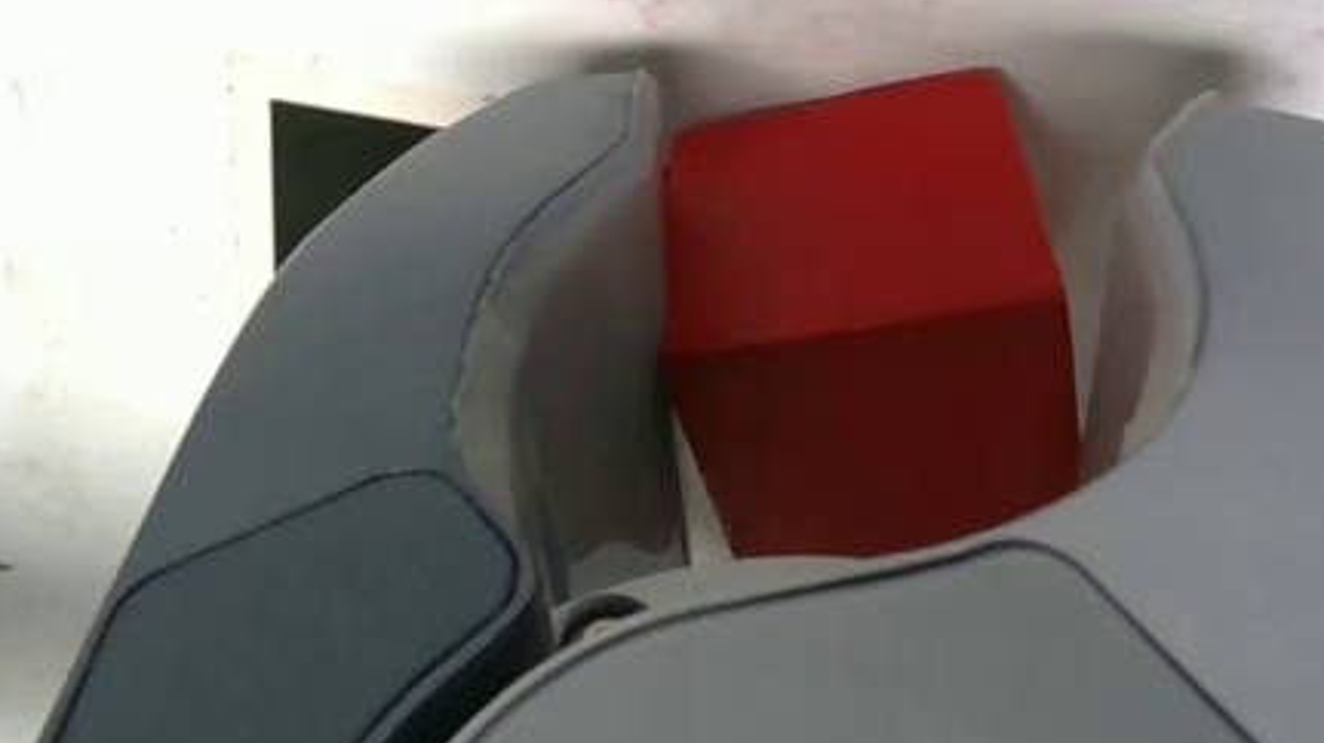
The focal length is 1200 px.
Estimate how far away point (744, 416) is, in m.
0.12
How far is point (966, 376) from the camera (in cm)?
11.9
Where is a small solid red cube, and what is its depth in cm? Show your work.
Location: (864, 336)
Endpoints: (668, 363), (1059, 285)
Size in the image = sqrt((1059 - 668)**2 + (363 - 285)**2) = 399 px
Real size ~ 3.9 cm
Depth = focal length * real size / size in the image = 1200 * 3.9 / 399 = 11.7 cm
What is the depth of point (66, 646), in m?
0.23
